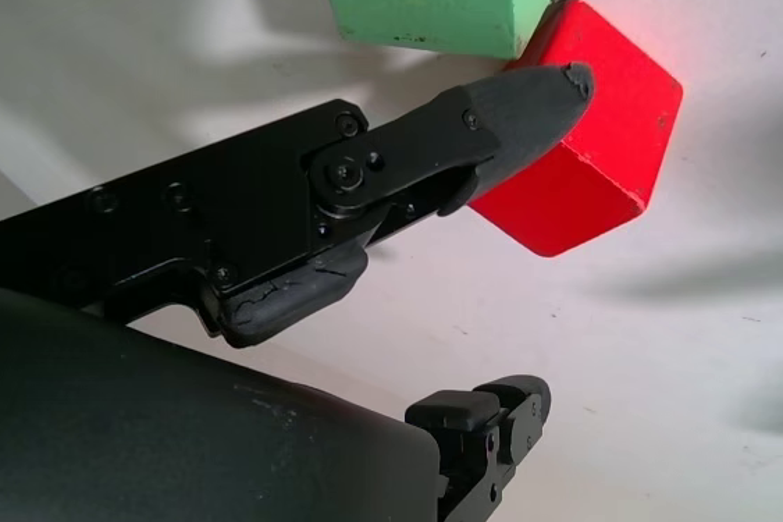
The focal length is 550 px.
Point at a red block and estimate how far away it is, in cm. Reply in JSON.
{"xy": [591, 187], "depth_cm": 14.8}
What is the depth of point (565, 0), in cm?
15.7
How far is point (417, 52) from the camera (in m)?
0.200
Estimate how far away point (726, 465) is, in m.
0.406
